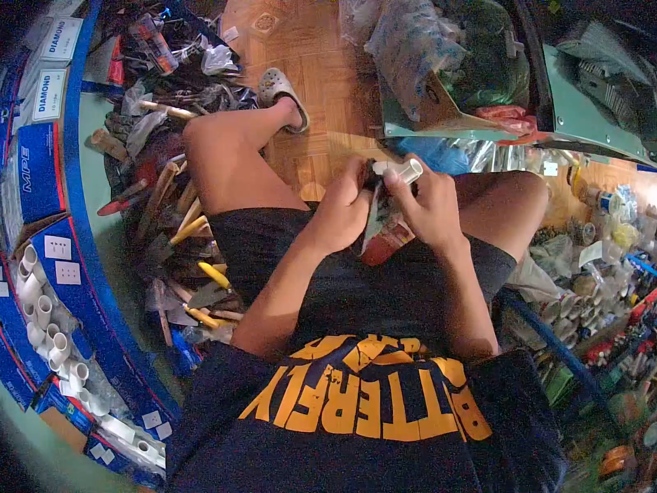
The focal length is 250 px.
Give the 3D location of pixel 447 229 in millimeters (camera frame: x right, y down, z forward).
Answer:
(141, -20, 278)

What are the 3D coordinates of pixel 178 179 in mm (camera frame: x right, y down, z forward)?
(-470, -208, 667)

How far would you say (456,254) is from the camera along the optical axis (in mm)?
292

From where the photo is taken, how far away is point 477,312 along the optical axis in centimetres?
32.2

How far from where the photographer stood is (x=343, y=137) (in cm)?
84.3

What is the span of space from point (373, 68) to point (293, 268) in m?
0.82

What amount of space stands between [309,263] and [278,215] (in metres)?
0.12

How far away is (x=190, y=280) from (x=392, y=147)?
2.677 feet

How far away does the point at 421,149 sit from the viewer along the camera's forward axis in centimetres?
76.5

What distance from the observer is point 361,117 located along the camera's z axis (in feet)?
2.64

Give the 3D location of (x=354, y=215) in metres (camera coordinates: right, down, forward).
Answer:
(0.029, -0.034, 0.283)

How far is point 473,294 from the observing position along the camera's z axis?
12.40 inches

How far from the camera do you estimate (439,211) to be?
0.27m

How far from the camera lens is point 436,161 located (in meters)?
0.76

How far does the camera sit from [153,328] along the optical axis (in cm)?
68.7
